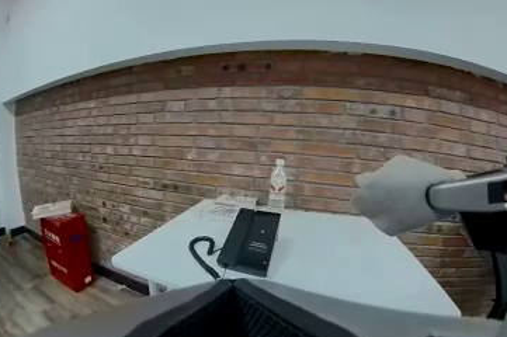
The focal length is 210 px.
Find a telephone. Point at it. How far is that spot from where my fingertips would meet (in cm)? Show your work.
Where the fingertips would meet: pixel (242, 274), depth ≈ 11.0 cm
Telephone: pixel (252, 236), depth ≈ 52.0 cm
Ahead = object depth - fingertip depth = 52.0 - 11.0 = 41.0 cm
Right of the fingertips ≈ 5.3 cm
Down from the fingertips ≈ 9.7 cm
Distance = √(ahead² + right² + down²) = √(41.0² + 5.3² + 9.7²) = 42.5 cm
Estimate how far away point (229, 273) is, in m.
0.455
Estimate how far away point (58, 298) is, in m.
1.125
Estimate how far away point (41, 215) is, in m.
1.174
